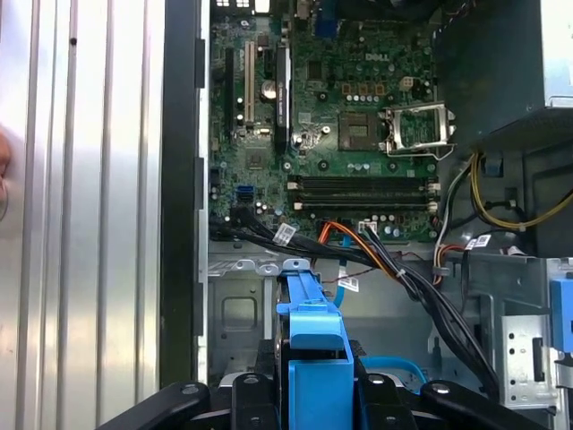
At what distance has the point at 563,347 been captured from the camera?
0.734 ft

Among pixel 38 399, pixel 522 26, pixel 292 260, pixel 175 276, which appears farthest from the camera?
pixel 38 399

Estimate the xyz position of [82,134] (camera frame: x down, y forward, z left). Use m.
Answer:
(-0.093, 0.381, 0.219)

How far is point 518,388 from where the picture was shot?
0.230 metres

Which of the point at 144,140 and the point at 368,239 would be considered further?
the point at 144,140

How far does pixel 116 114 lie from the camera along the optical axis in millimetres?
385

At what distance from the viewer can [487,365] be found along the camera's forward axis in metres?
0.264

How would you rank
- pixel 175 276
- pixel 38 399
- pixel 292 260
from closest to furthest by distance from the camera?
pixel 175 276
pixel 292 260
pixel 38 399

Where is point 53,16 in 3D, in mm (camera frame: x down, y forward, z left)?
(-226, 388, 257)

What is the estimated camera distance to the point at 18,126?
1.237 ft

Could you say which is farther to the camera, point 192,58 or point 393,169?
point 393,169

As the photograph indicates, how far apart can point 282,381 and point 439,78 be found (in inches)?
15.08

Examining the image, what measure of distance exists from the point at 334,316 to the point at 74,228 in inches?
13.64

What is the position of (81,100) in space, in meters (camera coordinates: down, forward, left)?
(-0.130, 0.384, 0.222)

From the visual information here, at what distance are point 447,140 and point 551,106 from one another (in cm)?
11.7

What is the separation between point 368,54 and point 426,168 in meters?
0.141

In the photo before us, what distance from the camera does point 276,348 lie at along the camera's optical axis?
0.142 meters

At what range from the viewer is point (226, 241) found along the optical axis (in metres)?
0.360

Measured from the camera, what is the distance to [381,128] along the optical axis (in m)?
0.383

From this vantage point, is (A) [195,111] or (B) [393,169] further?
(B) [393,169]

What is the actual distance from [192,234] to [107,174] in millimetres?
225

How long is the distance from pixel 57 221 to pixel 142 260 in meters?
0.099

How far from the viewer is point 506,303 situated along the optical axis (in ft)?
0.897
